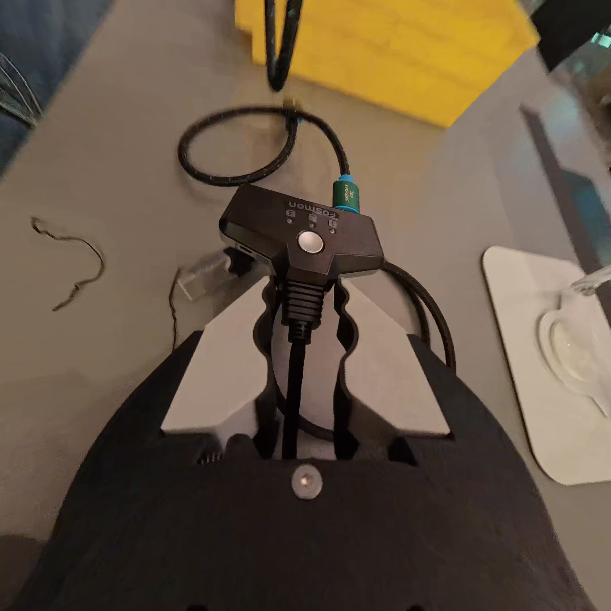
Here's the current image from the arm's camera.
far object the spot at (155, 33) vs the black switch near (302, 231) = the spot at (155, 33)
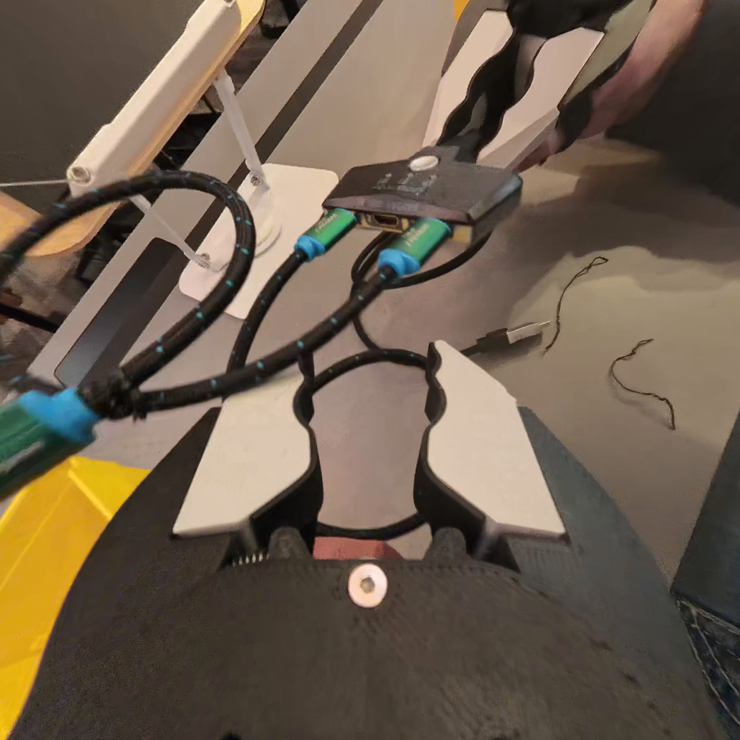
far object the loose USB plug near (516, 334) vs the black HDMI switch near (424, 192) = the loose USB plug
